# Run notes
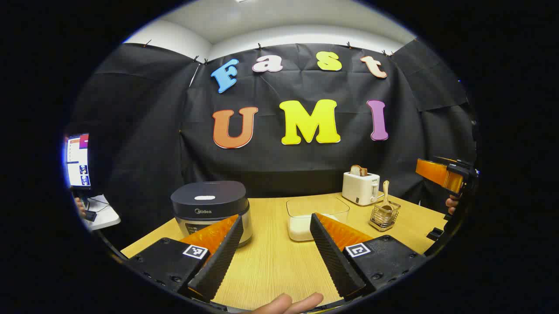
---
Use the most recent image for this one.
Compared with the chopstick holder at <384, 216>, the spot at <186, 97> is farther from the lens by 51.3 cm.
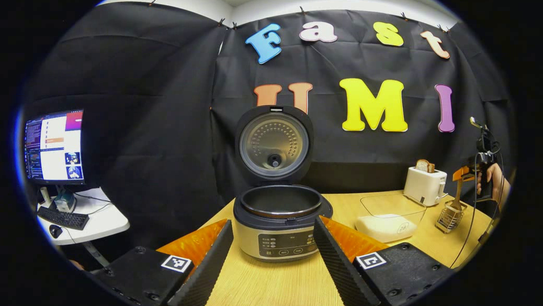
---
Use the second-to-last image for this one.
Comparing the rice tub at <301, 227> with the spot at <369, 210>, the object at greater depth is the spot at <369, 210>.
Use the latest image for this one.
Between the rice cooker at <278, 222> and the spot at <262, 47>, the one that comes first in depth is the rice cooker at <278, 222>.
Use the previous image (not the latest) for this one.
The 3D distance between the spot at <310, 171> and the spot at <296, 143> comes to 19.0 cm.
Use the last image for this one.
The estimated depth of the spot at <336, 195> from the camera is 72.5 cm.
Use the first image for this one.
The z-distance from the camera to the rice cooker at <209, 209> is 24.0 cm.
